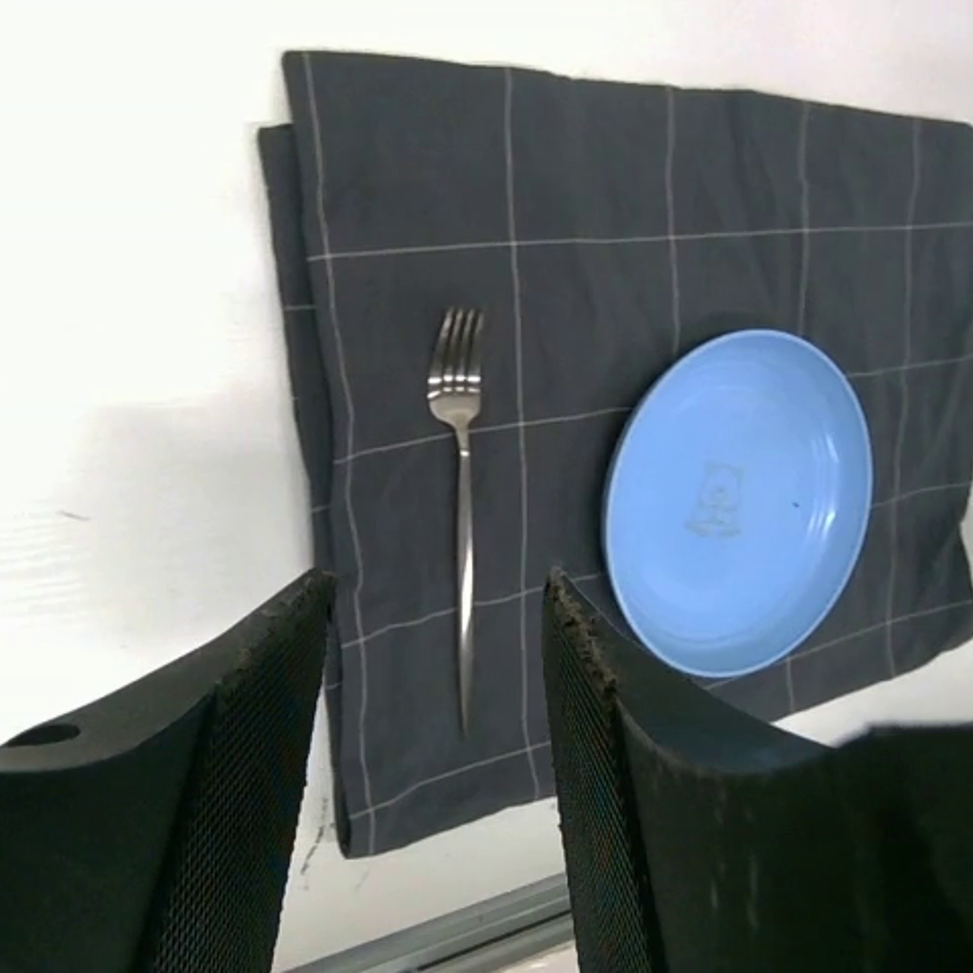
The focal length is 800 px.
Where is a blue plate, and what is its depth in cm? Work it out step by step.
Location: (738, 491)
Opposite edges: (722, 675), (753, 330)
Size in the image = √((753 - 722)² + (675 - 330)²) = 346 px
True size ≈ 20.0 cm
Distance = focal length · true size / size in the image = 800 · 20.0 / 346 = 46.2 cm
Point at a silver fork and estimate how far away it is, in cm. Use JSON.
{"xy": [455, 365], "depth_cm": 38.2}
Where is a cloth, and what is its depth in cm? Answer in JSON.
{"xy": [621, 223], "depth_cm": 41.1}
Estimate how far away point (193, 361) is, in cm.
33.7
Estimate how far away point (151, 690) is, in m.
0.091
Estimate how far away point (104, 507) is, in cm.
33.1
